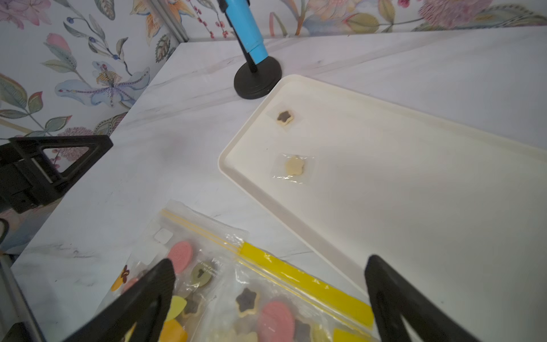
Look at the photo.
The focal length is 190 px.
Operator: Give me the side offset to the white tray near (424,191), measured from the fingertips. Measure in mm.
Robot: Right 189 mm
Operator: Give the along-axis distance from the fingertip plane to the ziploc bag near (183,235). Measure in mm.
Robot: 174 mm
Operator: Where does the ziploc bag near (183,235) sit laterally compared with the fingertips, in mm?
Robot: Left 143 mm
